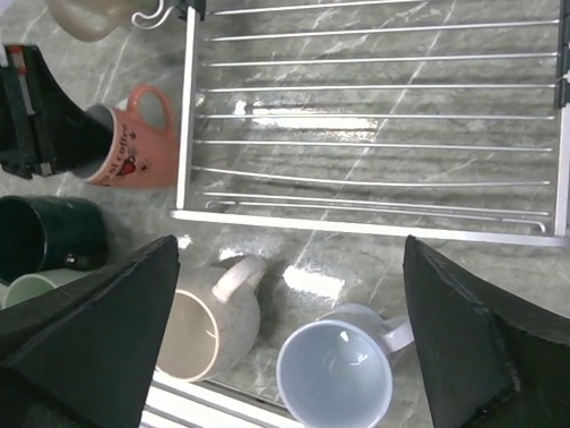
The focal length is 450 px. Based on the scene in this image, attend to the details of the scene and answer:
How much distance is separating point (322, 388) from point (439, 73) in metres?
0.284

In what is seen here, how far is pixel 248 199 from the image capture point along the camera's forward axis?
0.444 m

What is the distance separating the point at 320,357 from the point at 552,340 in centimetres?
32.8

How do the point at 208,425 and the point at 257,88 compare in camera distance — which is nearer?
the point at 257,88

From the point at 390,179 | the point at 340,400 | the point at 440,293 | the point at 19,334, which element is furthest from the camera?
the point at 390,179

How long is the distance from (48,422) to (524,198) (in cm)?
37.3

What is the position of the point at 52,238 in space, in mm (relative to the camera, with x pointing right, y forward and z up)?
(-220, 429, -23)

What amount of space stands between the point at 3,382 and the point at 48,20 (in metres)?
0.567

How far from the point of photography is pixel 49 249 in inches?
16.74

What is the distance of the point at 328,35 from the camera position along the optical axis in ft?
1.342

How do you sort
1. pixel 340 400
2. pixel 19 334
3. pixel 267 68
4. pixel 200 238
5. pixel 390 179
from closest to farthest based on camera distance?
pixel 19 334
pixel 340 400
pixel 390 179
pixel 267 68
pixel 200 238

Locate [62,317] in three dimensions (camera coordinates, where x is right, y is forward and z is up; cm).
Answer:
(-4.2, 8.6, -1.9)

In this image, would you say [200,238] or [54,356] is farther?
[200,238]

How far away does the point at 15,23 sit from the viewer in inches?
21.10

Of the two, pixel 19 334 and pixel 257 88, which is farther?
pixel 257 88

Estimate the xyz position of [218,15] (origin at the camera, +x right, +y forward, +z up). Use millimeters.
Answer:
(-68, 446, 203)

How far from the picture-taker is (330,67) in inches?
16.13

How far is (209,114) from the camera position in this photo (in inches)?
17.79

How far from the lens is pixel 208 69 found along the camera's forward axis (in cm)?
45.3

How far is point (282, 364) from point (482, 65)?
0.295m

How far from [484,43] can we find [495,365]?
363mm

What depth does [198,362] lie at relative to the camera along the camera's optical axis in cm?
40.3

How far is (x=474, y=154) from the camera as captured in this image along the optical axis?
37.2cm
